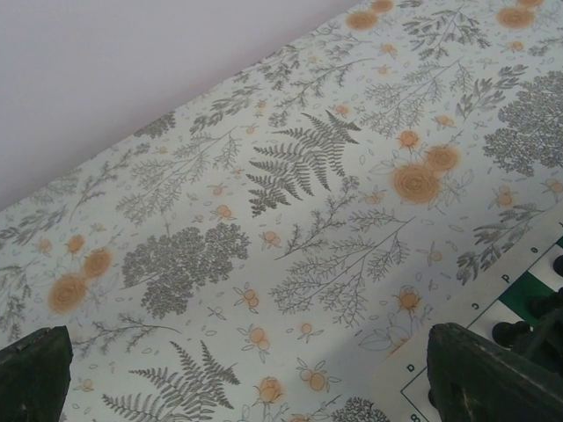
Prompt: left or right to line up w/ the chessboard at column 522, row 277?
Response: right

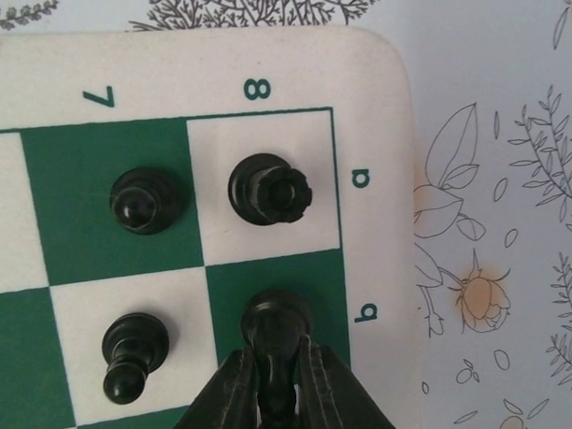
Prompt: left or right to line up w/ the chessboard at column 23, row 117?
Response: left

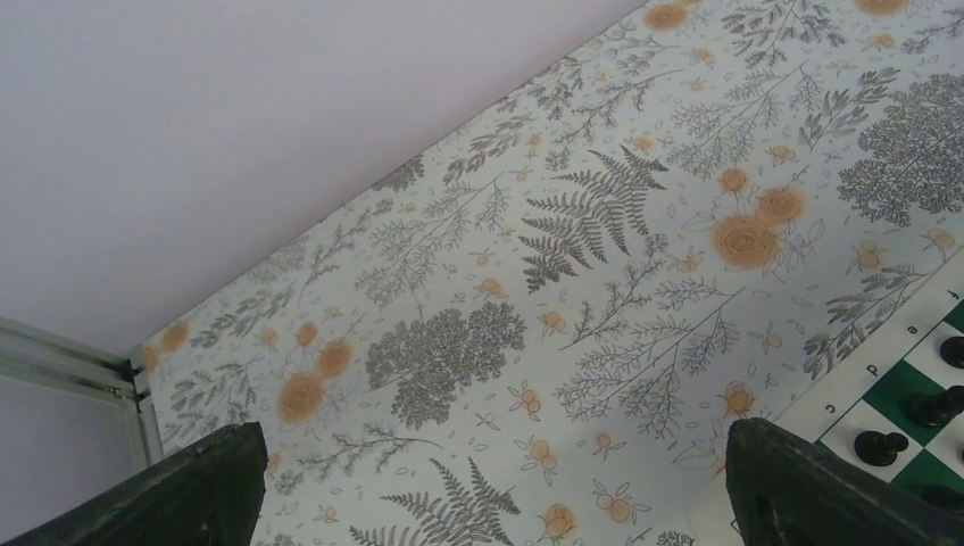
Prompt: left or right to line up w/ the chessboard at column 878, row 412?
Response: right

